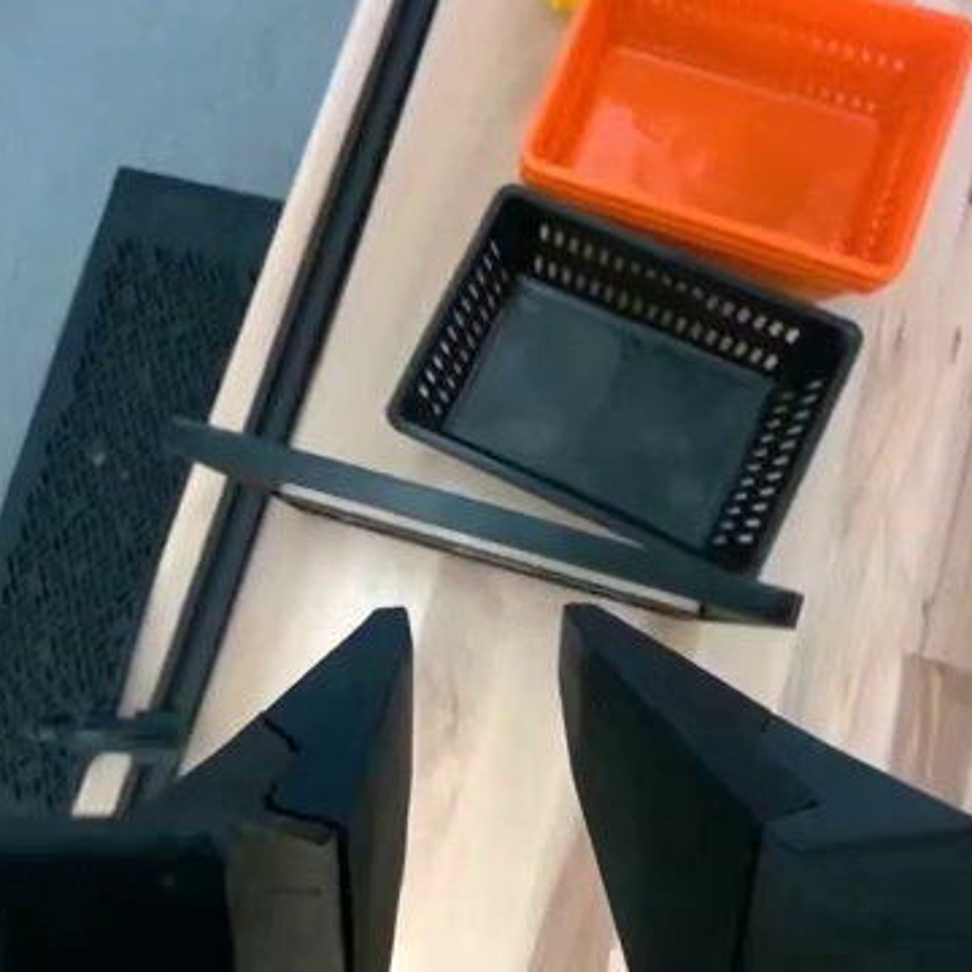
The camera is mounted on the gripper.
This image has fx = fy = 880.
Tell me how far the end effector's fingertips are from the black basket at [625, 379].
12.4 inches
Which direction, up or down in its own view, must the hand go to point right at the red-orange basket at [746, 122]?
up
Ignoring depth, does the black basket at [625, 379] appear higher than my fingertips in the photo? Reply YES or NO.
YES
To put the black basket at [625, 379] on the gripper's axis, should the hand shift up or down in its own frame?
down
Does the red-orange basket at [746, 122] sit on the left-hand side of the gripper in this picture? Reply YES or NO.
NO
